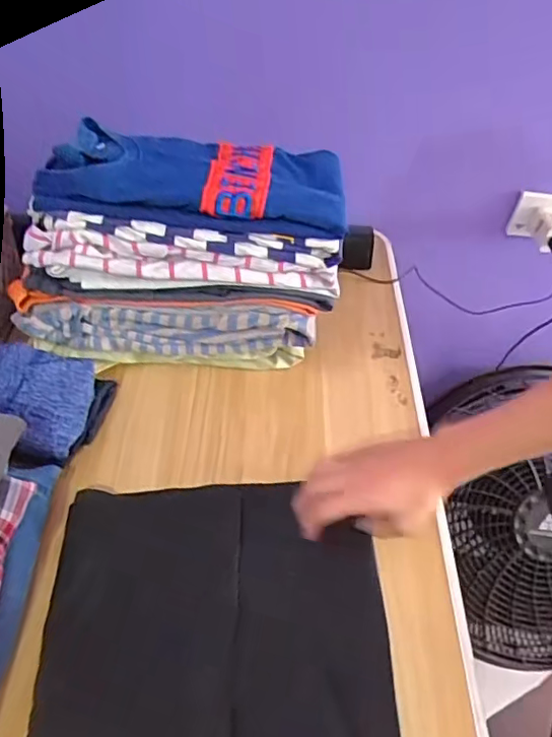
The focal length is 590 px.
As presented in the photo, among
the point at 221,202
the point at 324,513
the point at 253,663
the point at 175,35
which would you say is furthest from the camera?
the point at 175,35

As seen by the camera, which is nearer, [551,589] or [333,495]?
[333,495]

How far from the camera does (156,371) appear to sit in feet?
2.098

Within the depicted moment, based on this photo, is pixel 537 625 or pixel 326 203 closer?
pixel 326 203

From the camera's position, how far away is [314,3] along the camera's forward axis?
0.504 meters

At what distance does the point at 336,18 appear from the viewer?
0.541 m

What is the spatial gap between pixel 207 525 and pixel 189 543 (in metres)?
0.024

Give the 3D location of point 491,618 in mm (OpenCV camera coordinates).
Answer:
(352, 408, 956)

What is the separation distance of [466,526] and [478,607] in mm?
134

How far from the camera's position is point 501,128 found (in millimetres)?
787

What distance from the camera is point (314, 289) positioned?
1.971 ft

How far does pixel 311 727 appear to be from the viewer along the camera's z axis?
0.402m

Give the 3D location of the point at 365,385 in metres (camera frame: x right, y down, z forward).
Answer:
(0.098, 0.018, 0.637)

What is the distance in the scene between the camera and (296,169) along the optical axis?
638mm

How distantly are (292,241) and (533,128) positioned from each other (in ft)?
1.462

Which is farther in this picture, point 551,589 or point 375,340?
point 551,589

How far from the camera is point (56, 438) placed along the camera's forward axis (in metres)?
0.526

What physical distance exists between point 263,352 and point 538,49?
420 millimetres

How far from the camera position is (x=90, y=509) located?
0.510m

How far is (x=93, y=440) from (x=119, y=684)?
231mm

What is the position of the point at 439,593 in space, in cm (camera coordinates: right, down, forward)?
(13.2, 18.1, 47.1)

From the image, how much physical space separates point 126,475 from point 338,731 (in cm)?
27.8

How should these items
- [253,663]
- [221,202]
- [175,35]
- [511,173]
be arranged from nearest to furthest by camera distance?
[253,663]
[221,202]
[175,35]
[511,173]
